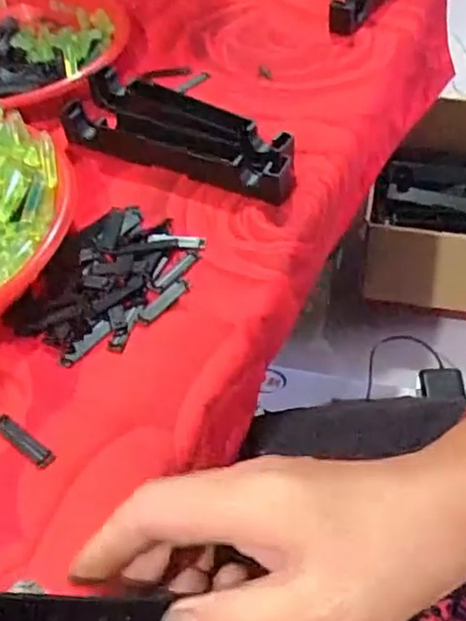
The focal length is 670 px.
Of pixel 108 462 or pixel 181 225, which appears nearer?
pixel 108 462

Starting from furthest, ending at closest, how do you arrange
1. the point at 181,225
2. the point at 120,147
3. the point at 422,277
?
the point at 422,277 > the point at 120,147 > the point at 181,225

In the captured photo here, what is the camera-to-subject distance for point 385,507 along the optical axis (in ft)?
0.726

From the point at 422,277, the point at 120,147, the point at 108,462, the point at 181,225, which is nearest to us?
the point at 108,462

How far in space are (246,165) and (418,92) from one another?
1.134ft

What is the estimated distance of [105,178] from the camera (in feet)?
1.729

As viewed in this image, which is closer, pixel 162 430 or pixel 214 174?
pixel 162 430

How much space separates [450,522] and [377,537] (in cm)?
2.6

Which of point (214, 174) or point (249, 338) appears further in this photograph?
point (214, 174)

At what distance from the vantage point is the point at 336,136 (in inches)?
21.91

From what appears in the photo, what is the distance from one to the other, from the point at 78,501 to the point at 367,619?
0.198 metres

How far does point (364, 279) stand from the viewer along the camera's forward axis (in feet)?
3.207

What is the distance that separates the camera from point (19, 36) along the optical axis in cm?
60.8

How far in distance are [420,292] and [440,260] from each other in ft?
0.179

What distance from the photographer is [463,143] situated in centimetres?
118.4

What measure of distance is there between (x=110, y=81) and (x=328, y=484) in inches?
18.07

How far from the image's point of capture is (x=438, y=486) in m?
0.228

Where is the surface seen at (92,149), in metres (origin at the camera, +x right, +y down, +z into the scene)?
(-0.114, -0.131, 0.550)

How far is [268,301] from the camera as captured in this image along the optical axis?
448 mm

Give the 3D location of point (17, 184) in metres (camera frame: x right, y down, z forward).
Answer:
(-0.149, -0.087, 0.472)

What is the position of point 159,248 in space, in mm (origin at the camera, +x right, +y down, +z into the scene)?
(-51, -44, 476)

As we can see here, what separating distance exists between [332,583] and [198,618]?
5.1 cm

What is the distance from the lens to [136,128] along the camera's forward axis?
21.25 inches
